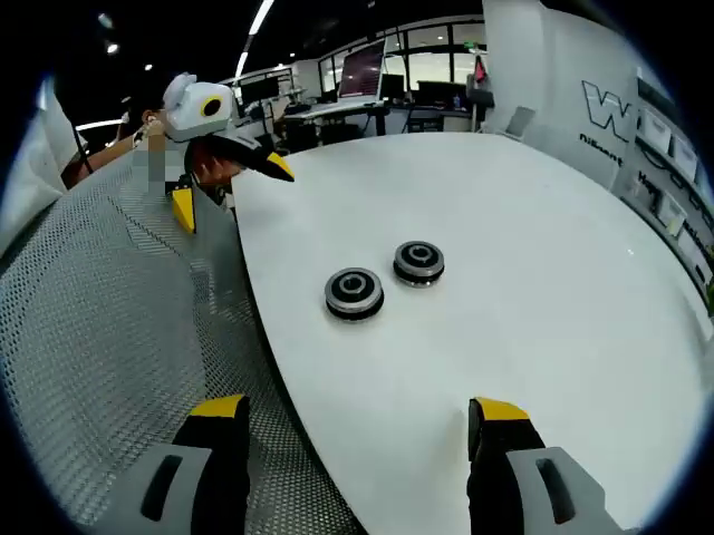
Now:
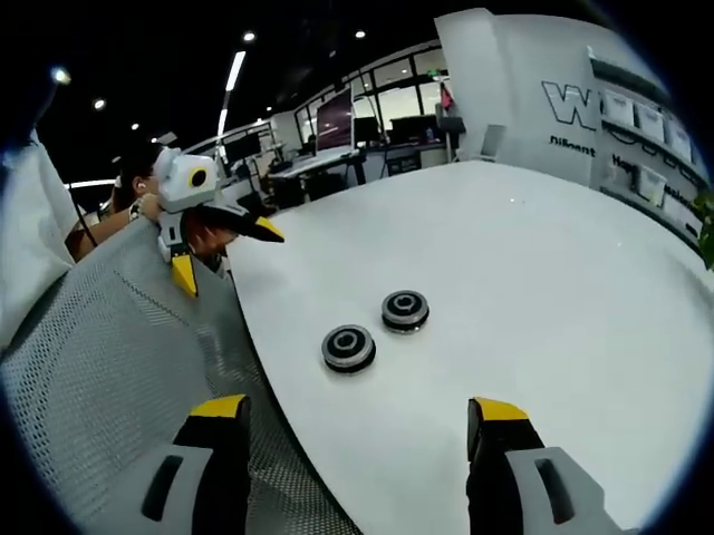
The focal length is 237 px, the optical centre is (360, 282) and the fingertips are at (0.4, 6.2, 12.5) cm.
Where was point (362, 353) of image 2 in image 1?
[369, 300]
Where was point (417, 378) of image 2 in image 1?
[425, 336]
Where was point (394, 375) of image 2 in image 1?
[400, 329]
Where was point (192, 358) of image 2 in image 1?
[182, 291]
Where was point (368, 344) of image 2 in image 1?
[376, 292]
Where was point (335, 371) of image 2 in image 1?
[336, 316]
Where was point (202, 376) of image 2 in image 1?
[191, 311]
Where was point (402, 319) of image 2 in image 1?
[415, 270]
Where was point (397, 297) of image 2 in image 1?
[413, 246]
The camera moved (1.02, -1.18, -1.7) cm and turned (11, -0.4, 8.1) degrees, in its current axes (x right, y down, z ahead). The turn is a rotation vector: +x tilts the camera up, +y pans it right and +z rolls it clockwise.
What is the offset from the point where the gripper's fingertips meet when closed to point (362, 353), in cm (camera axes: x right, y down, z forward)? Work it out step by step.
Same point in image 1: (369, 300)
Lens distortion: small
Without the rotation = (369, 300) rotated by (-11, 0.4, -8.1) degrees = (377, 345)
Parallax in x = 377 − 362 = 15 px
Pixels from centre = 377 − 360 = 17 px
Depth = (focal length × move right − pixels from centre × move ahead) / parallax = (237 × 1.02 − 17 × (-1.7)) / 15 = (241.74 − (-28.9)) / 15 = 270.64 / 15 = 18.0 cm
Right of the camera ≈ 0.2 cm
Down from the camera ≈ 5.6 cm
From the fingertips = (right, down, depth) − fingertips = (0.2, 5.6, 18.0) − (0.4, 6.2, 12.5) = (-0.2, -0.6, 5.5) cm
Between the fingers? no
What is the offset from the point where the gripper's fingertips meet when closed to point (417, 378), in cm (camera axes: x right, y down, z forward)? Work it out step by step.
Same point in image 1: (425, 336)
Lens distortion: too large to triangulate
Estimated depth ≈ 16.6 cm
Right of the camera ≈ 4.4 cm
Down from the camera ≈ 7.3 cm
From the fingertips = (right, down, depth) − fingertips = (4.4, 7.3, 16.6) − (0.4, 6.2, 12.5) = (4.0, 1.1, 4.1) cm
Between the fingers? no
